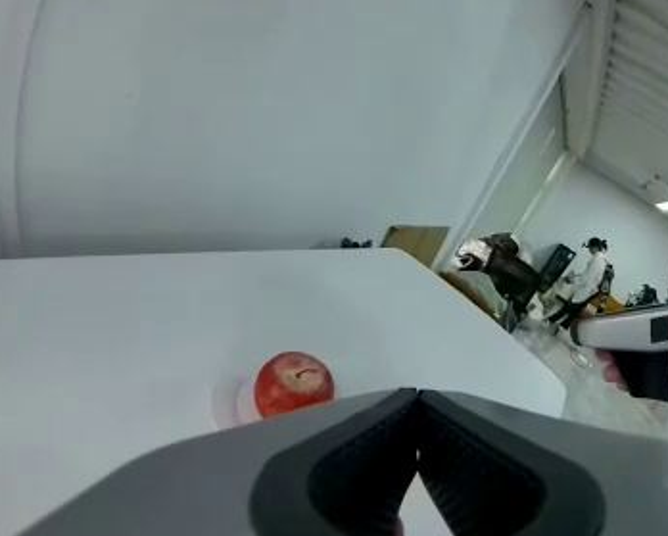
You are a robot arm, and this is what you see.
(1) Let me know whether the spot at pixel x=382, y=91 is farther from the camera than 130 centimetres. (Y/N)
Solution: N
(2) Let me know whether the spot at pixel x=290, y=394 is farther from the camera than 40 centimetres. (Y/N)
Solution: N
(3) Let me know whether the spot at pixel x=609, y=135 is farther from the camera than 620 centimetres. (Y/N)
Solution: N
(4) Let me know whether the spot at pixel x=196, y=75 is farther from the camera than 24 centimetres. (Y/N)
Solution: Y
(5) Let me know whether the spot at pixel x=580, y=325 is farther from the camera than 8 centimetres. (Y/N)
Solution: Y
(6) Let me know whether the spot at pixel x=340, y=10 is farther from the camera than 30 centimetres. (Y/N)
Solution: Y
